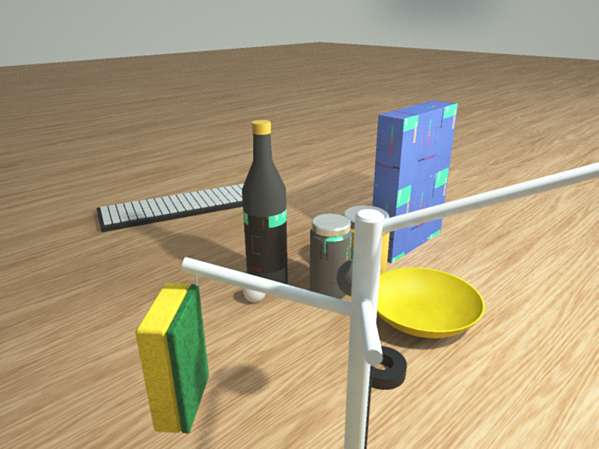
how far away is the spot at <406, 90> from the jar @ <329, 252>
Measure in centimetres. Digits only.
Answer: 229.0
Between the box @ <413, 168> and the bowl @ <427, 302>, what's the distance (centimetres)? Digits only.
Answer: 25.5
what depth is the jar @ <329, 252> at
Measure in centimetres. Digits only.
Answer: 77.6
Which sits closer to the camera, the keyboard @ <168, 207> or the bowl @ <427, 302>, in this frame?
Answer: bowl
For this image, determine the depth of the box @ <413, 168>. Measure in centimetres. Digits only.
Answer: 89.0
